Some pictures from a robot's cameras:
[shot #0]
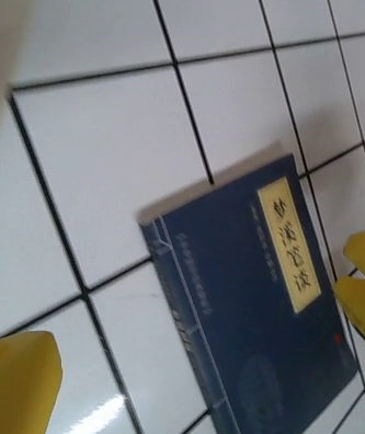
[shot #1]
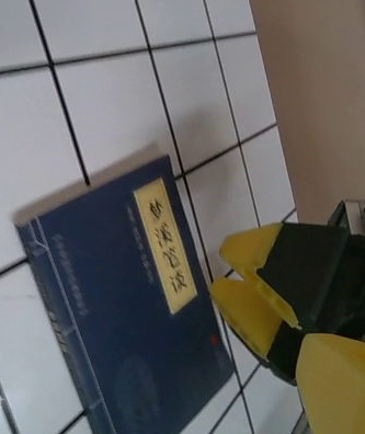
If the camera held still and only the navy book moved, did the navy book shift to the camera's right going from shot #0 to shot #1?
No

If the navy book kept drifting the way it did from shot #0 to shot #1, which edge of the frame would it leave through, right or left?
Left

